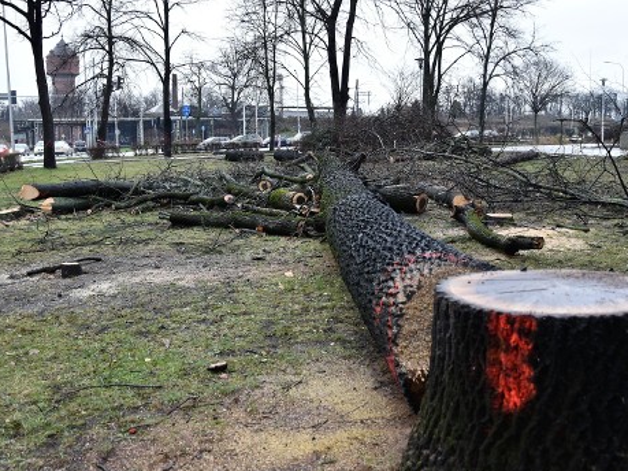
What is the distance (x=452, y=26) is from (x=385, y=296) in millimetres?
28719

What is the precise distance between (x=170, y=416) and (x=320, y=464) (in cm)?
84

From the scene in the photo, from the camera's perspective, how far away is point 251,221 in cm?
931

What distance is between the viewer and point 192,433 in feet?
10.6

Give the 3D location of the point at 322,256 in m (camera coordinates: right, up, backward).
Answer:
(0.08, -0.22, -7.56)

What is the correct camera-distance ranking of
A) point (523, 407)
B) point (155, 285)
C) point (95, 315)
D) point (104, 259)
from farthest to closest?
point (104, 259) > point (155, 285) > point (95, 315) > point (523, 407)

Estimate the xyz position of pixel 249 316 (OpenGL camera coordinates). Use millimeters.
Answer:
(-445, -563, -5142)

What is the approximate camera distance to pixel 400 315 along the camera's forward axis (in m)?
3.72

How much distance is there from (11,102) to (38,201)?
29737 mm

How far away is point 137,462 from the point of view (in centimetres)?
297

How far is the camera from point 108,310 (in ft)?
17.6

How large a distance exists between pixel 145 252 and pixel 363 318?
3.81m

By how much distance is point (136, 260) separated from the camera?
291 inches

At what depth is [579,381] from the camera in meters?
1.98

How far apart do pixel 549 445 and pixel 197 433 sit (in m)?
1.68

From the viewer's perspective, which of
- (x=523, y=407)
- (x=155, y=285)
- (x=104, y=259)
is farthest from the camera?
(x=104, y=259)

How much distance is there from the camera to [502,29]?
3215cm

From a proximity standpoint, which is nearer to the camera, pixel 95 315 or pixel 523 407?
pixel 523 407

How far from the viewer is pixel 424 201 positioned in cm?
1034

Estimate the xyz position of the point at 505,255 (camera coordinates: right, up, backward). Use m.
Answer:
(1.86, -0.19, -7.28)

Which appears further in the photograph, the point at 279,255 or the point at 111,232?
the point at 111,232

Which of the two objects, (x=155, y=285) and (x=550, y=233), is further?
(x=550, y=233)

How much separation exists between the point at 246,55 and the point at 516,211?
66.6 ft
